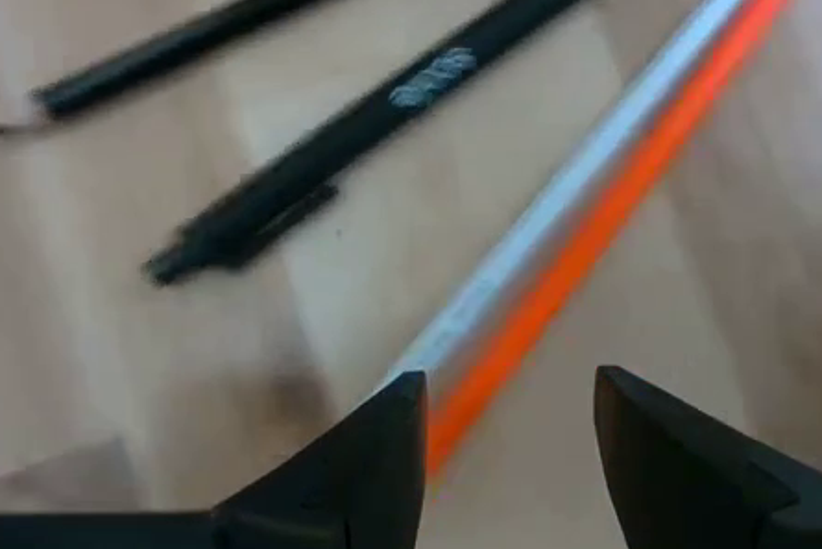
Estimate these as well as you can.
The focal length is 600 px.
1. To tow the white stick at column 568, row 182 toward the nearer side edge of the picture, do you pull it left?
no
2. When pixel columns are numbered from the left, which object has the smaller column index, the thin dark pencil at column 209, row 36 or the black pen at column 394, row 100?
the thin dark pencil
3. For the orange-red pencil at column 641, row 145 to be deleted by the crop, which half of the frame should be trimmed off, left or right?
right
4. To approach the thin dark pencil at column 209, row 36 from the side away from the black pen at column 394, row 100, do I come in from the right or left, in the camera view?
left
